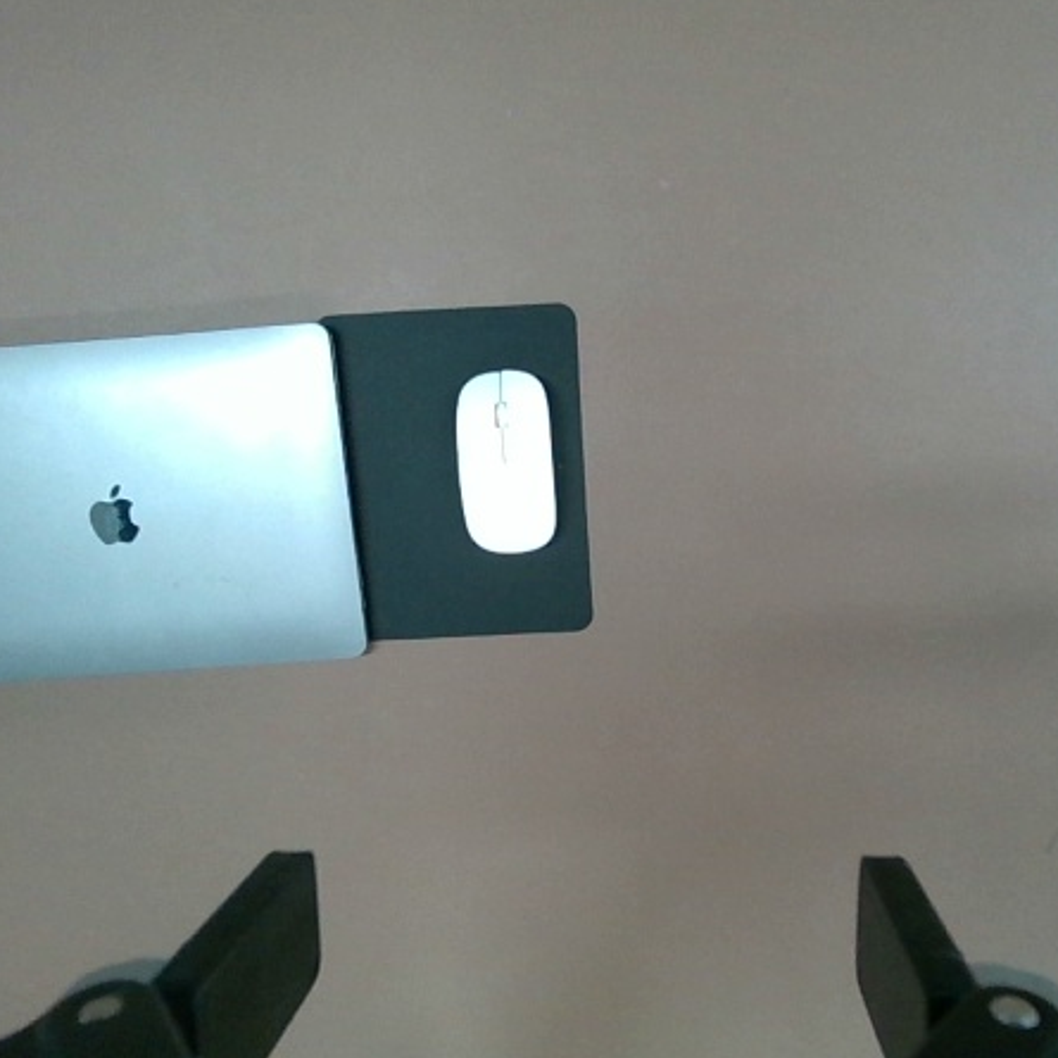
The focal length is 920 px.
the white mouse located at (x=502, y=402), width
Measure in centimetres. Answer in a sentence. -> Side to side, the width of the white mouse located at (x=502, y=402) is about 5.7 centimetres.
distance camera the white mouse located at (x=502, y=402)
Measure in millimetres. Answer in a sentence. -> From where the picture was taken, the white mouse located at (x=502, y=402) is about 574 millimetres away.
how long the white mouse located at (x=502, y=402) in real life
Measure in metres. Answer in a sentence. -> The actual length of the white mouse located at (x=502, y=402) is close to 0.113 metres.
